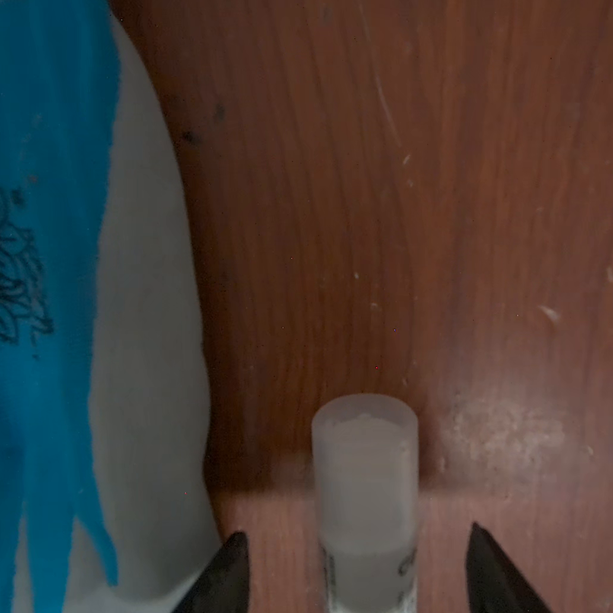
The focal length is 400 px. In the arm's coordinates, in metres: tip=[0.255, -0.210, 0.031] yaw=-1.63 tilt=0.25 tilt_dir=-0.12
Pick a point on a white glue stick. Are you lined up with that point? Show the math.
White glue stick: at (365, 429)
Spot straight below the gripper: (357, 554)
Error right in the picture ≈ 0.002 m
Error up in the picture ≈ 0.028 m
Picture right, in the arm's axes = (cos(yaw), sin(yaw)) = (cos(-1.63), sin(-1.63)) = (-0.059, -0.998)
Picture up, in the arm's axes = (-sin(yaw), cos(yaw)) = (0.998, -0.059)
Move = error right × picture right + error up × picture up = 0.002 × (-0.059, -0.998) + 0.028 × (0.998, -0.059) = (0.028, -0.004) m
New position = tip + move = (0.255, -0.210) + (0.028, -0.004) = (0.283, -0.214) m
Length of the move = √(0.028² + (-0.004)²) = 0.028 m
Lined up (within 0.02 m)? 0.028 ≥ 0.02, so no
